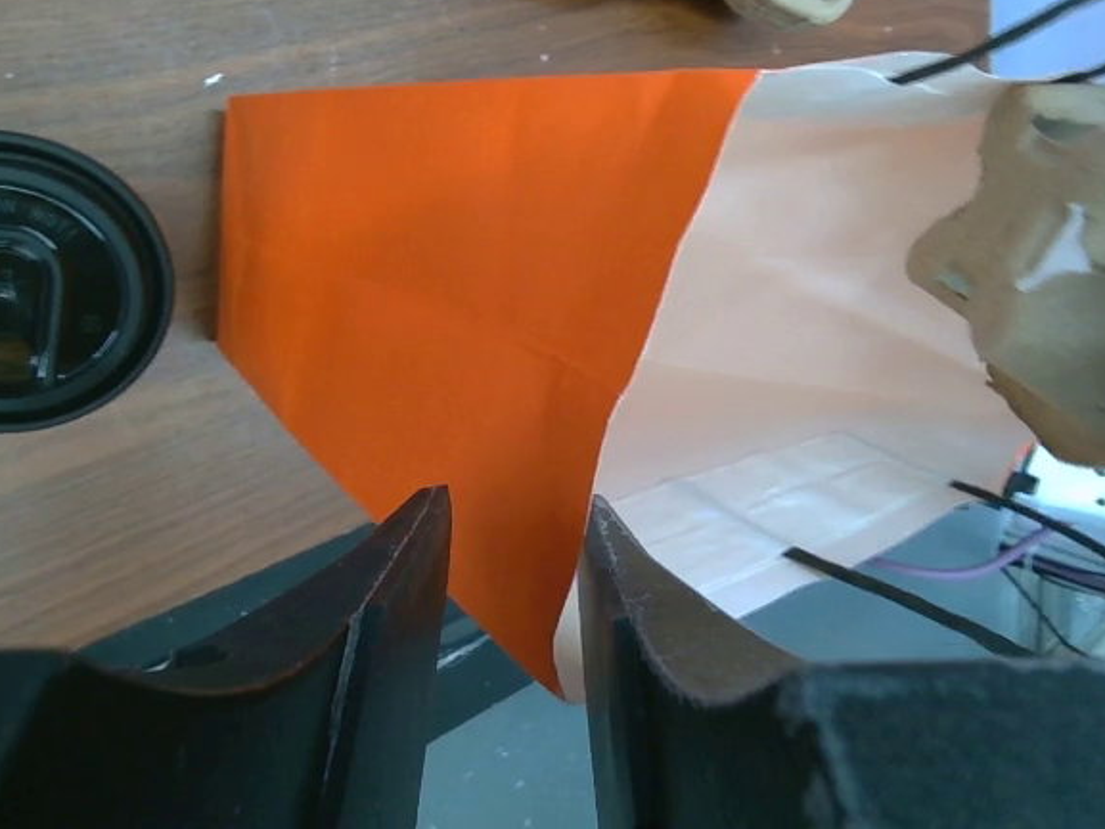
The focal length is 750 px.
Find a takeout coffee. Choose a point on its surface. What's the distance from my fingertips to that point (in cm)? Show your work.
Where the fingertips would meet: at (511, 499), depth ≈ 14.8 cm
Takeout coffee: at (35, 284), depth ≈ 21.4 cm
Forward = object depth - fingertip depth = 21.4 - 14.8 = 6.6 cm
Right of the fingertips ≈ -14.2 cm
Down from the fingertips ≈ -5.1 cm
Total distance = √(forward² + right² + down²) = √(6.6² + (-14.2)² + (-5.1)²) = 16.5 cm
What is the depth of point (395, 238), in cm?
18.6
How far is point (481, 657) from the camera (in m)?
0.452
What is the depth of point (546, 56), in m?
0.411
